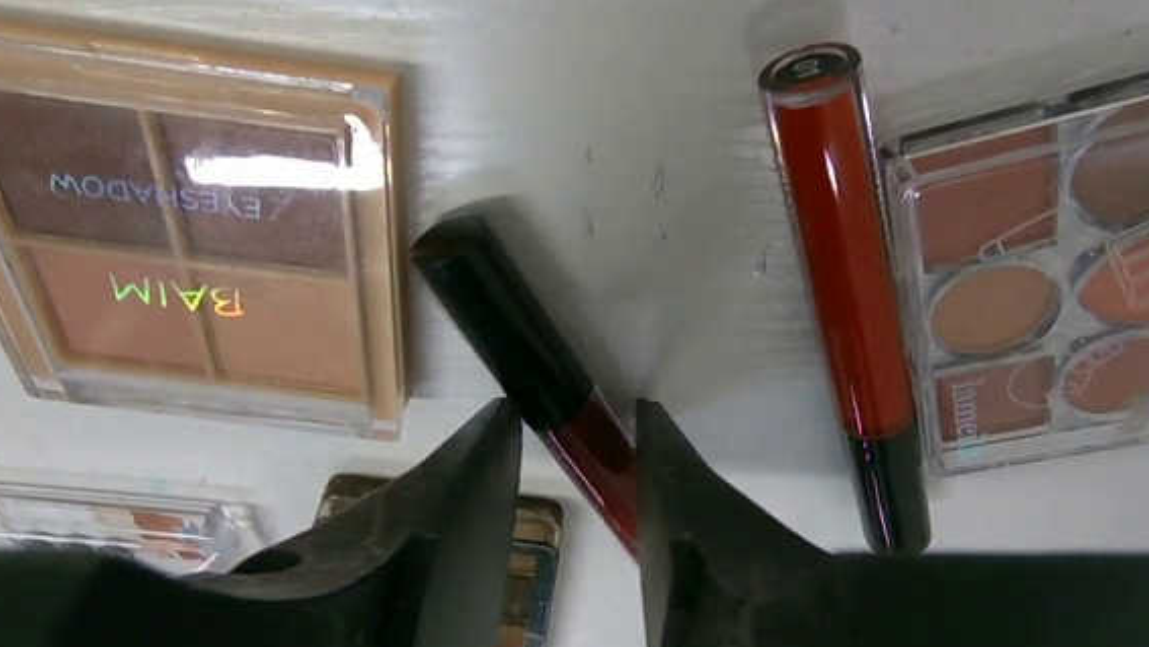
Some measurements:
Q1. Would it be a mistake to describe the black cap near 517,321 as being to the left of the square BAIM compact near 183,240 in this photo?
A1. Yes.

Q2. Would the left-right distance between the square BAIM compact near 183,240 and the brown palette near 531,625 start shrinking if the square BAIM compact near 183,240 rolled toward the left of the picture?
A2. No.

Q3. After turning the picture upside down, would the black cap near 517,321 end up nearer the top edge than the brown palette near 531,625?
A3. No.

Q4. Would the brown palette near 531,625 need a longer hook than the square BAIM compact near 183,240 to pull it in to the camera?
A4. Yes.

